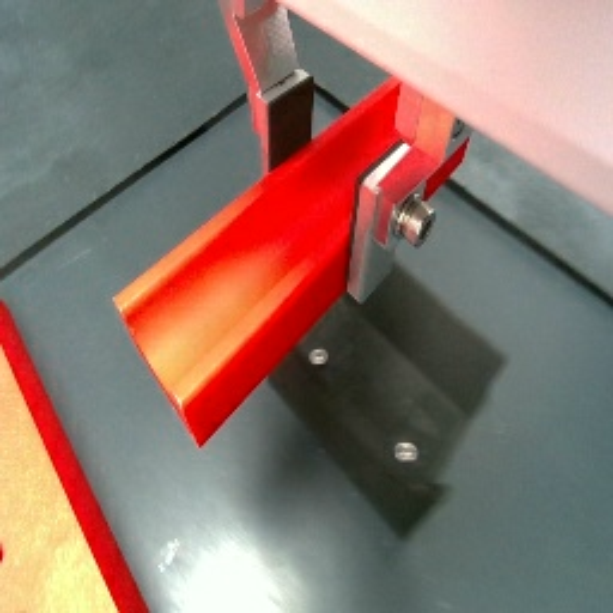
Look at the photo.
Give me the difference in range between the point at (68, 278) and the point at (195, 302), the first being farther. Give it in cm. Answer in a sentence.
Along the optical axis, the point at (68, 278) is offset behind the point at (195, 302) by 20.5 cm.

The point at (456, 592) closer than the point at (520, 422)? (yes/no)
Yes.

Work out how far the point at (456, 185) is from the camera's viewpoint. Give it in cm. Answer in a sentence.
From the lens, the point at (456, 185) is about 35.5 cm away.

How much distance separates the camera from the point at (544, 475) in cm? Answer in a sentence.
Relative to the camera, the point at (544, 475) sits at a depth of 24.4 cm.

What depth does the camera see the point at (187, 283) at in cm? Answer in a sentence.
Relative to the camera, the point at (187, 283) sits at a depth of 10.9 cm.

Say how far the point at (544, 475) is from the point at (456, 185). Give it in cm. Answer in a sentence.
The distance of the point at (544, 475) from the point at (456, 185) is about 20.3 cm.

